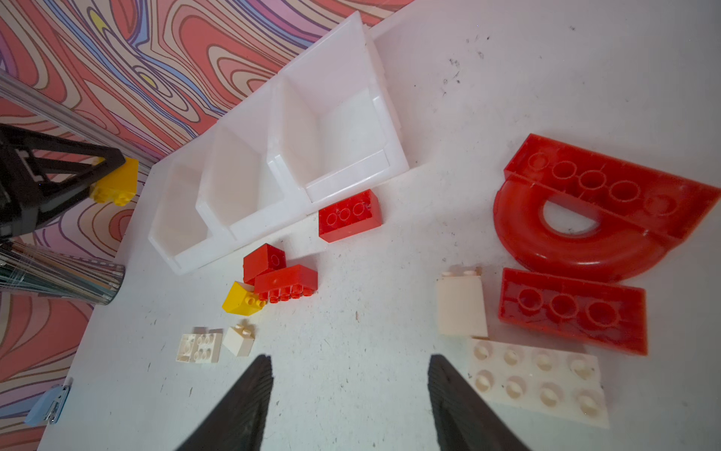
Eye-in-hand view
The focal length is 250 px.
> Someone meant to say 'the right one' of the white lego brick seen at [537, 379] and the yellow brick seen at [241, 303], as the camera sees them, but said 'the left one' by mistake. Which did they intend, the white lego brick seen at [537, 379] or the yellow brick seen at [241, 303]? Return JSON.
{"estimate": "the white lego brick"}
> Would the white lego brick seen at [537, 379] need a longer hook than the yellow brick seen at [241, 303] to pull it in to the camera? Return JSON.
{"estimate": "no"}
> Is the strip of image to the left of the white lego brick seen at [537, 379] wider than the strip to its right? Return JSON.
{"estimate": "yes"}
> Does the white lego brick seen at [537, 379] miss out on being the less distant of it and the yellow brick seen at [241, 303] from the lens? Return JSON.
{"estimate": "no"}
